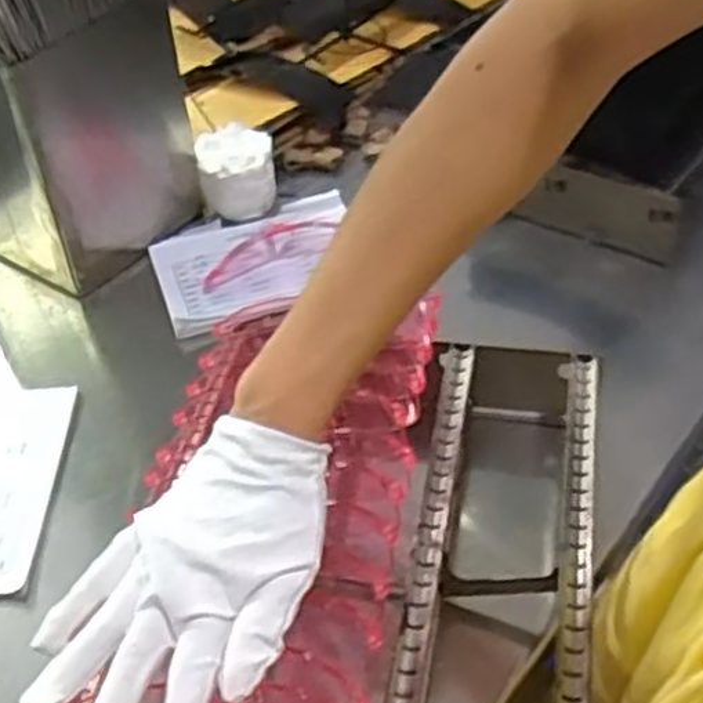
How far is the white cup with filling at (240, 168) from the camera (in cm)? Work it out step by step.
Edges: (235, 124), (235, 224)
Real span ≈ 8.8 cm
Apparent span = 224 − 124 = 100 px
Focal length ≈ 950 px
Depth = focal length × real span ÷ apparent span = 950 × 8.8 ÷ 100 = 83.6 cm
